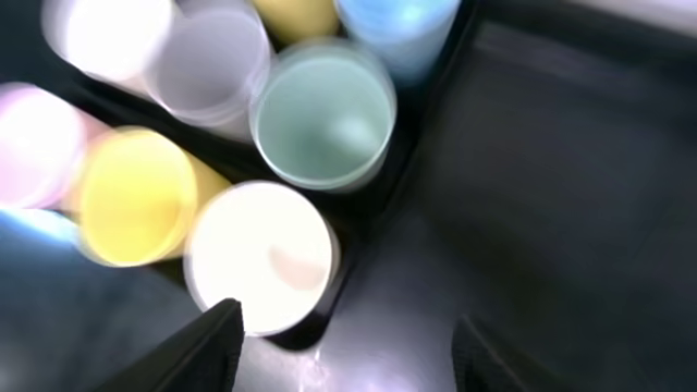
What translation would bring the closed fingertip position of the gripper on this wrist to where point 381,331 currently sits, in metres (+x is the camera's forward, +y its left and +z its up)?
(0.169, -0.026, -0.069)

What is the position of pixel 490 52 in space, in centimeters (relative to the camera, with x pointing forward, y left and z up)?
(28.6, -11.6, 11.8)

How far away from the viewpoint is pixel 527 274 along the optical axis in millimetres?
259

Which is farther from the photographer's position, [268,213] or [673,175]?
[673,175]

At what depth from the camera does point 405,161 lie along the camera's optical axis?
28.3 centimetres

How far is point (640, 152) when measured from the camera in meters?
0.260

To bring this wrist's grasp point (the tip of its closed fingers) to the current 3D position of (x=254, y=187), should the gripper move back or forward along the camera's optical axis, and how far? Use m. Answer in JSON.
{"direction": "forward", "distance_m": 0.106}

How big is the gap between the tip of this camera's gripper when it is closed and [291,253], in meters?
0.114

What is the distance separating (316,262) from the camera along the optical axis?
0.203 m

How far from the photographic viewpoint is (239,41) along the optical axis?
0.234 meters

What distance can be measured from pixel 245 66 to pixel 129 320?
0.235 metres

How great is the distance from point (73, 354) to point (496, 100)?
41.3 cm

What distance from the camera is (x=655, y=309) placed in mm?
245

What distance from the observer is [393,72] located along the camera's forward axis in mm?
246

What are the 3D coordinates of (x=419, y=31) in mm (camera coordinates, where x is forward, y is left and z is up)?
(212, -44, 101)

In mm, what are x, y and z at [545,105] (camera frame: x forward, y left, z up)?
(274, -153, 73)

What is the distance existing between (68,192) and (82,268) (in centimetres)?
12.7

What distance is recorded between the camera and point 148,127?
1.060 ft

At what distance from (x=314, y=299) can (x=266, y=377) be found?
0.133m

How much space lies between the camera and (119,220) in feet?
0.720

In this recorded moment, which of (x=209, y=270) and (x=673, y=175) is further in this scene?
(x=673, y=175)

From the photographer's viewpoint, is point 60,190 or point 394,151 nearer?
point 60,190

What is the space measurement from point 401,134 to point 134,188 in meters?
0.195

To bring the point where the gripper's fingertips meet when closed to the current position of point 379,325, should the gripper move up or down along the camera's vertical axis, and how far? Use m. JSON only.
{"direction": "down", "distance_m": 0.064}

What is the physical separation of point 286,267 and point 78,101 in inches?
11.43
